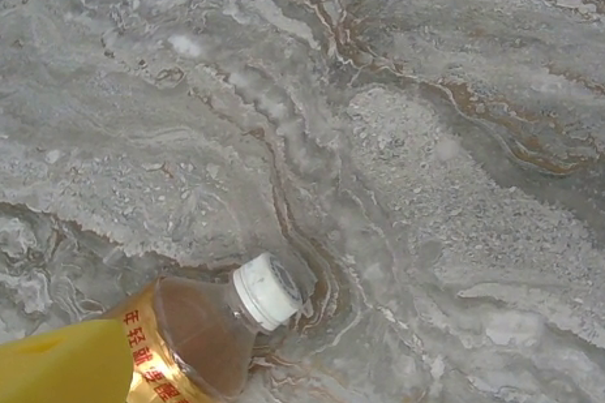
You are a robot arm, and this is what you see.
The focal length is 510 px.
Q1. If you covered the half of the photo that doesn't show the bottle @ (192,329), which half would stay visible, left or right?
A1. left

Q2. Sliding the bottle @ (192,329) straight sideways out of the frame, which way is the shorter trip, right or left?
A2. left

